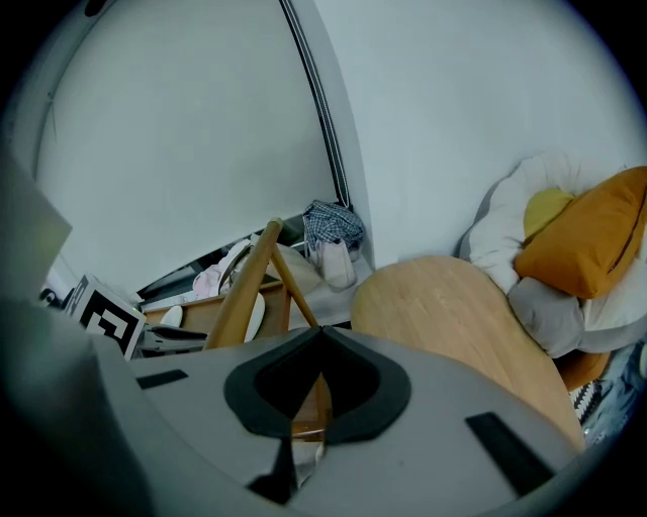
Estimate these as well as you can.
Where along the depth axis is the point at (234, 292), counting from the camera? 13 cm.
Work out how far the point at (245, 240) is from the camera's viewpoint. 66 cm.
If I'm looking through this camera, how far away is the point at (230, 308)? 11 cm.
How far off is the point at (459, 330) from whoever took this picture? 30 cm.
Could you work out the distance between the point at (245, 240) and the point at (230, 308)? 64 cm.
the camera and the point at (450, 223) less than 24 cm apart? Nope.
